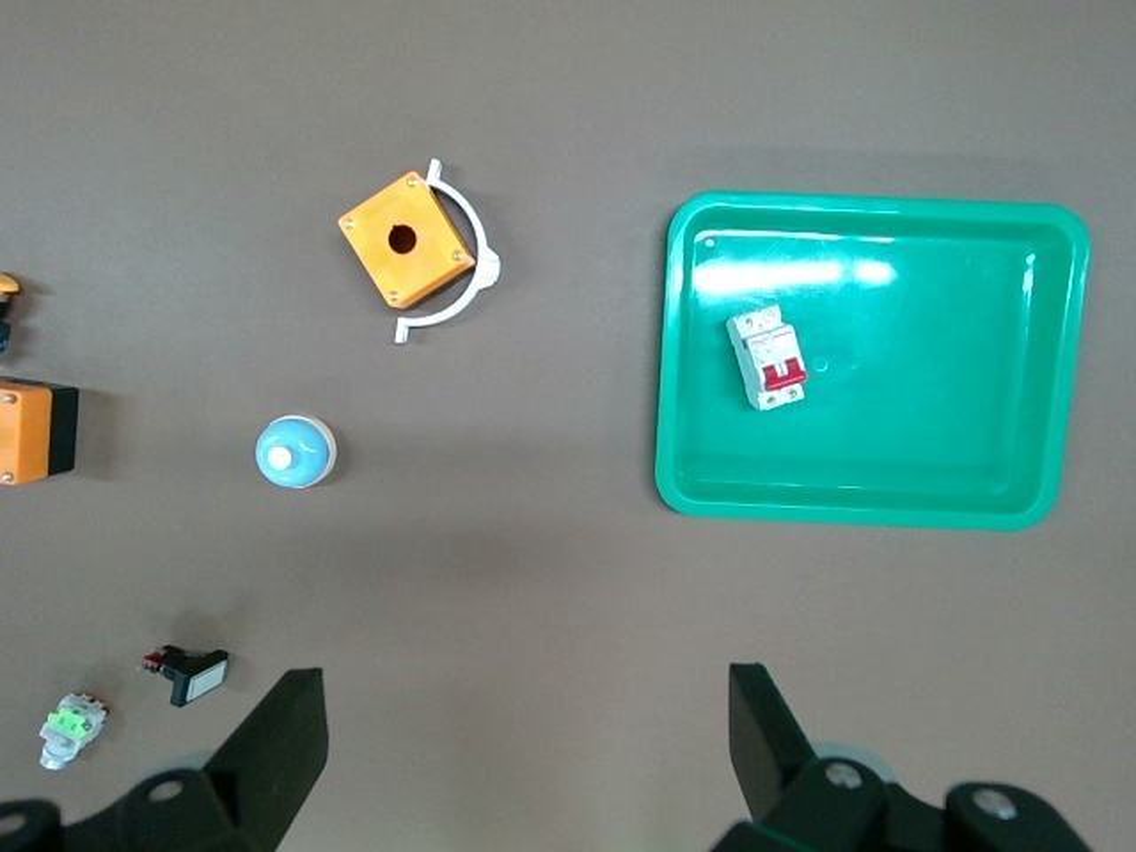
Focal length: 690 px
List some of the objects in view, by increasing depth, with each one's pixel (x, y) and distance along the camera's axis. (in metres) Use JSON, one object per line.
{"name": "white circuit breaker", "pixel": [773, 366], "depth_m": 0.515}
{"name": "orange block", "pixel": [402, 235], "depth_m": 0.525}
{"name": "orange block", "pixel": [25, 410], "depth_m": 0.549}
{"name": "orange and black box", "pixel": [38, 419], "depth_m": 0.563}
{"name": "white curved plastic part", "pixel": [487, 270], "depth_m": 0.565}
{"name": "blue round button", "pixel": [297, 451], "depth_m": 0.569}
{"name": "green plastic tray", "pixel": [939, 338], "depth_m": 0.573}
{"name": "black electrical connector", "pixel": [194, 675], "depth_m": 0.592}
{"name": "white and green connector", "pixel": [77, 719], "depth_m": 0.622}

